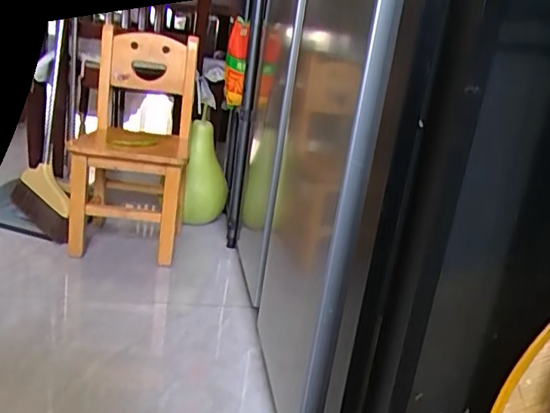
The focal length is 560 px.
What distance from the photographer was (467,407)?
0.54 metres

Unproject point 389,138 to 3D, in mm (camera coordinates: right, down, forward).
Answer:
(118, -70, 576)

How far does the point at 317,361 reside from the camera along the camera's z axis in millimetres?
693

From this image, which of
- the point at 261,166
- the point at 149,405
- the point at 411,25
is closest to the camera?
the point at 411,25

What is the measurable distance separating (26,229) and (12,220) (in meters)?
0.08

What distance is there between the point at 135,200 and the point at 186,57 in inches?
16.83

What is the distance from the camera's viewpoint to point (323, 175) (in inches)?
56.14

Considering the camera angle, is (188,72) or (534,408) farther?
(188,72)

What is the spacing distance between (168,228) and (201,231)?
0.35m

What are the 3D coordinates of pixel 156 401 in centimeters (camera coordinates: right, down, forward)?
(-19.7, 32.5, 93.3)

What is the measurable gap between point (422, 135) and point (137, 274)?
1030 mm

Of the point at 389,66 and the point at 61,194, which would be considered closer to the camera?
the point at 389,66

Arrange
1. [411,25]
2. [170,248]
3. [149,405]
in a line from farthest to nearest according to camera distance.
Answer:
[170,248], [149,405], [411,25]

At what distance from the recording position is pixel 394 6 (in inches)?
21.01

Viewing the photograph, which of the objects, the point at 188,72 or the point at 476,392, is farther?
the point at 188,72

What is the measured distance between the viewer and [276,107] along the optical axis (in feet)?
4.91

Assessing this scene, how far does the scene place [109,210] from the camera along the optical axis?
1.35m

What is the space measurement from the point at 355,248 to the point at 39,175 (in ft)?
3.84

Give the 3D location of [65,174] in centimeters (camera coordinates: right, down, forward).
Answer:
(-63.4, -9.7, 169.1)

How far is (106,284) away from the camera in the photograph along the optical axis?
137.4 centimetres

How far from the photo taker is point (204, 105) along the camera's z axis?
169.5cm

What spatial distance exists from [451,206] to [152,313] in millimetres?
941

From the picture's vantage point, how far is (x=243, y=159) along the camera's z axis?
1.50m
